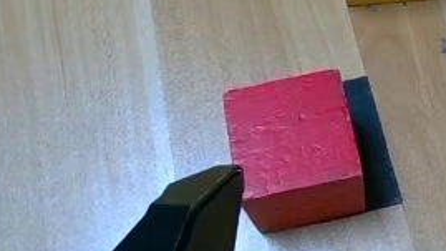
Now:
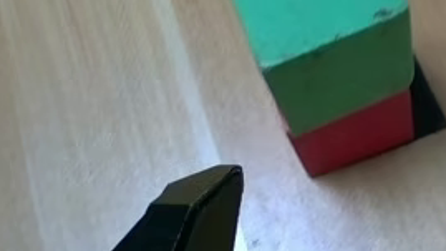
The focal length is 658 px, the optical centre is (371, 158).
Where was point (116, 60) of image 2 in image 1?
[94, 86]
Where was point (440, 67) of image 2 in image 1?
[402, 141]
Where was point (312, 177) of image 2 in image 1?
[263, 233]
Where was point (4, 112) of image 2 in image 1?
out of view
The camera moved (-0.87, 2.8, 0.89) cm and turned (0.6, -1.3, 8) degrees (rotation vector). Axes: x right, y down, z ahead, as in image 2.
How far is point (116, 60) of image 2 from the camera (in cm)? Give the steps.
Match in image 1: (94, 86)
Lens distortion: small
Without the rotation = (94, 86) rotated by (-0.6, 1.3, -8) degrees = (105, 131)
Shift in y = 131 - 60 = 71 px
Pixels from centre = 131 - 158 = -27 px
Depth = (focal length * move down - pixels from centre * move ahead) / shift = (658 * 2.8 - (-27) * 0.89) / 71 = (1842.4 - (-24.03)) / 71 = 1866.43 / 71 = 26.3 cm
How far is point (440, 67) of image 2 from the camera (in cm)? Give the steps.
Match in image 1: (402, 141)
Lens distortion: small
Without the rotation = (402, 141) rotated by (-0.6, 1.3, -8) degrees = (415, 143)
Shift in y = 143 - 67 = 76 px
Pixels from centre = 143 - 158 = -15 px
Depth = (focal length * move down - pixels from centre * move ahead) / shift = (658 * 2.8 - (-15) * 0.89) / 76 = (1842.4 - (-13.35)) / 76 = 1855.75 / 76 = 24.4 cm
